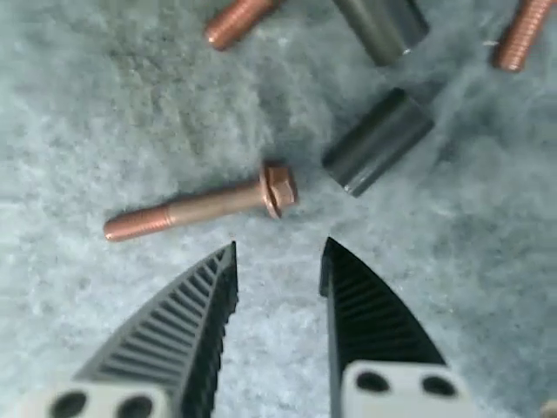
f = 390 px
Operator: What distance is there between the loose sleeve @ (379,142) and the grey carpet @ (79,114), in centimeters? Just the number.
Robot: 10.5
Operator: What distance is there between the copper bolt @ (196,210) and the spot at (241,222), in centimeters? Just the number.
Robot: 1.9
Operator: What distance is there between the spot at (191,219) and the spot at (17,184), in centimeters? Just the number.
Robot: 6.7
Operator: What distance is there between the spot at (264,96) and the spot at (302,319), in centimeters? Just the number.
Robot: 9.9
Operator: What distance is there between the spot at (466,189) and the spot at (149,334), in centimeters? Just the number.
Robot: 12.4
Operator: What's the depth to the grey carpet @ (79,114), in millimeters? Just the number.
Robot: 140
